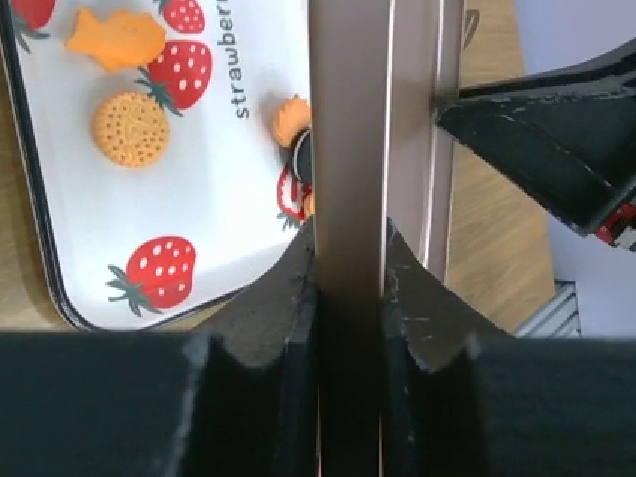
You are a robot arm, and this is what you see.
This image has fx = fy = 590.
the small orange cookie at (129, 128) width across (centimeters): 4.7
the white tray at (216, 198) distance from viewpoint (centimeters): 42.0
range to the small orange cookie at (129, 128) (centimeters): 36.0
